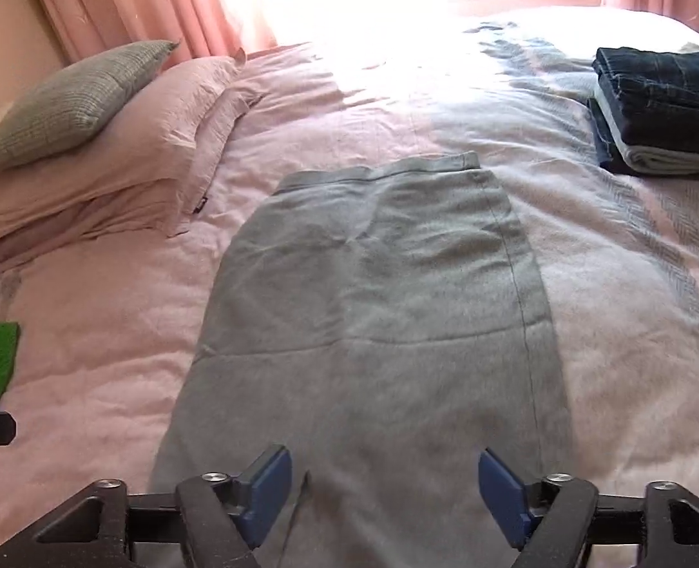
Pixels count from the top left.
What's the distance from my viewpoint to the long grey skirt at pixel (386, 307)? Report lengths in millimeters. Depth: 541 mm.
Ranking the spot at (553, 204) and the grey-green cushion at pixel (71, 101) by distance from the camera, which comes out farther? The grey-green cushion at pixel (71, 101) is more distant.
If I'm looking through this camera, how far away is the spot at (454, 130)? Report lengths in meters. Roughly 0.755 m.
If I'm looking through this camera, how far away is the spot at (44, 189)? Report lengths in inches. That's 31.3 in.
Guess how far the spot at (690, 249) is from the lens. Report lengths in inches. Around 18.7 in.
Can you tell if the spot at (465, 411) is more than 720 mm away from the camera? No
